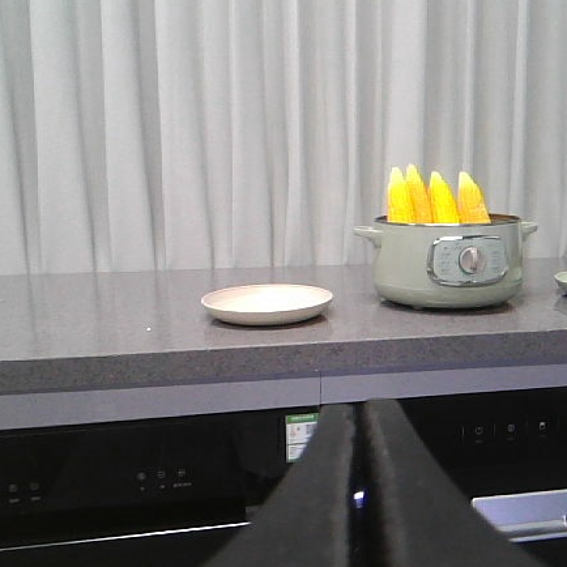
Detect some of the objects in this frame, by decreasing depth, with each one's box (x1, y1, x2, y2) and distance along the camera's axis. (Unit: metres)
- yellow corn cob: [429, 171, 460, 223]; 1.109 m
- yellow corn cob: [405, 165, 434, 223]; 1.097 m
- yellow corn cob: [457, 171, 490, 223]; 1.087 m
- yellow corn cob: [387, 167, 415, 223]; 1.065 m
- beige shallow plate: [201, 284, 333, 325]; 1.019 m
- gray-green electric cooking pot: [354, 214, 537, 308]; 0.946 m

